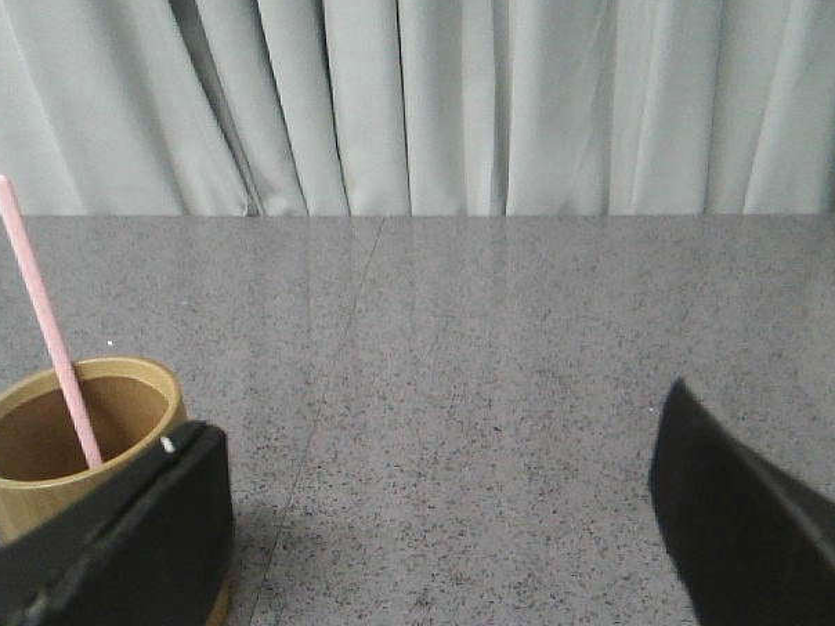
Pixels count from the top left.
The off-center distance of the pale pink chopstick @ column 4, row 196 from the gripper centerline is 18.3 centimeters left.
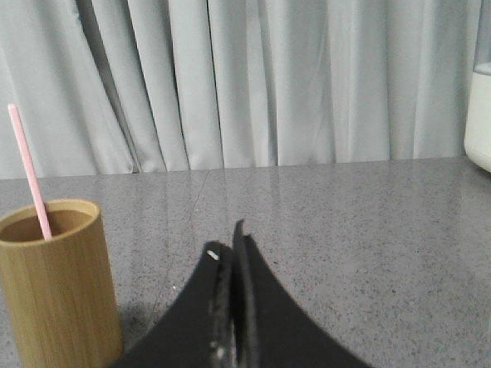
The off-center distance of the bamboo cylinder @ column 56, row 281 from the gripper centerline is 12.2 centimeters left.
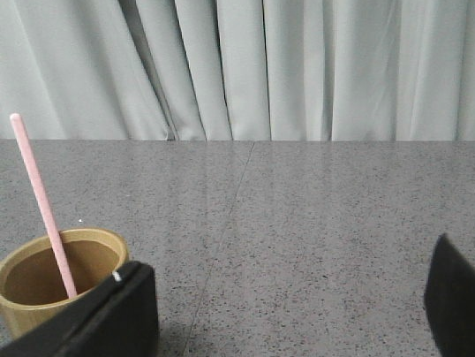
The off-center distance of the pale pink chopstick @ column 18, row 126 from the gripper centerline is 18.2 centimeters left.
